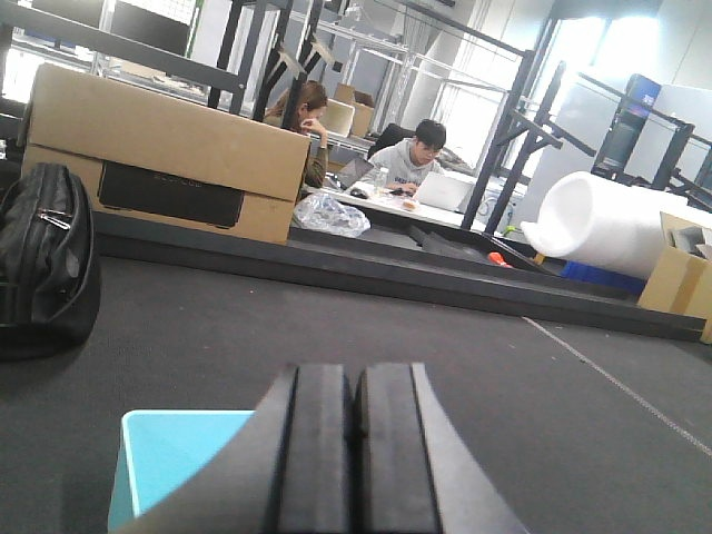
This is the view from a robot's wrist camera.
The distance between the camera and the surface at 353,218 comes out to 200 cm.
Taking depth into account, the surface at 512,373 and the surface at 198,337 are 60 cm apart.
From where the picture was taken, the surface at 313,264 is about 114 cm away.
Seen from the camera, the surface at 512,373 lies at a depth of 105 cm.
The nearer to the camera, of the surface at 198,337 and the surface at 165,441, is the surface at 165,441.
